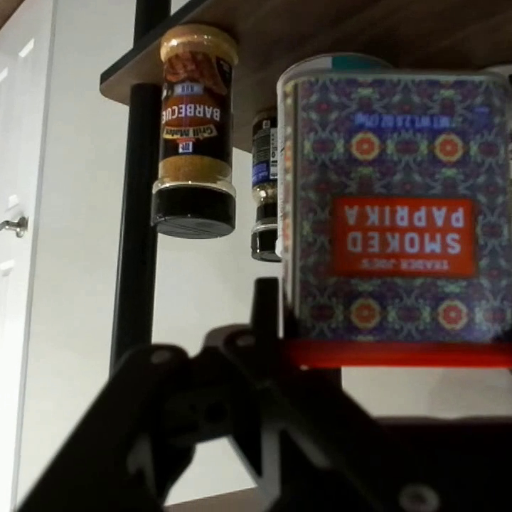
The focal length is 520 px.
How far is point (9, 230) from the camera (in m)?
1.71
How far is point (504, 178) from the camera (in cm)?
14.0
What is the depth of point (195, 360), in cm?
12.1
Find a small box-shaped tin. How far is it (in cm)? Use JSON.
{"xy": [401, 166], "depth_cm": 13.9}
